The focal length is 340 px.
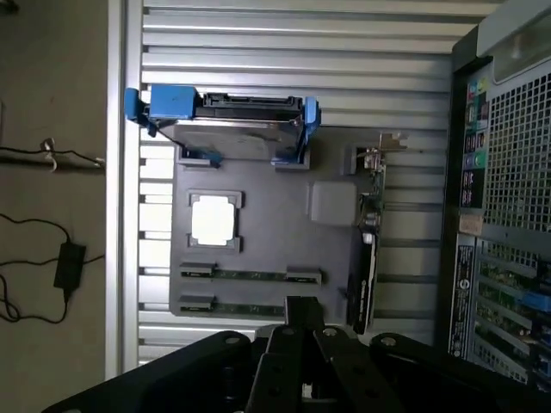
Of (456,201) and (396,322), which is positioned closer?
(456,201)

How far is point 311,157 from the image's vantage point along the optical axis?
35.3 centimetres

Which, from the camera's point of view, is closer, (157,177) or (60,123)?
(157,177)

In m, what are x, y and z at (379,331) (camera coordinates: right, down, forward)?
(0.114, 0.133, 0.369)

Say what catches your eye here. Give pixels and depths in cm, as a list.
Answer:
- silver drive (233,131): 22.3 cm
- grey tray (268,242): 35.7 cm

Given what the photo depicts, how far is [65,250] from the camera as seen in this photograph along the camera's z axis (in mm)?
1222

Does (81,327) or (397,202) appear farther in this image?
(81,327)

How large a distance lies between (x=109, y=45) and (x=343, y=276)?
35.3cm

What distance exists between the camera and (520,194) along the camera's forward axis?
254 millimetres

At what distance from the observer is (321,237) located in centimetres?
35.5

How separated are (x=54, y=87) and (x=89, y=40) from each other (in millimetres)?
215

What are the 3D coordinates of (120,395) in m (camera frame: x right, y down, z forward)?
(-0.035, 0.042, 0.076)

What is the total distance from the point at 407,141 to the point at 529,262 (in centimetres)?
16.3

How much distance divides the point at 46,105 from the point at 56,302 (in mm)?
729

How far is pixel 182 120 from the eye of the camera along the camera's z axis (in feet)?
0.667

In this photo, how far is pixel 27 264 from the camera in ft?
4.101

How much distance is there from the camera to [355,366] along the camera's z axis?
87mm

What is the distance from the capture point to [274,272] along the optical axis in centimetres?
35.8
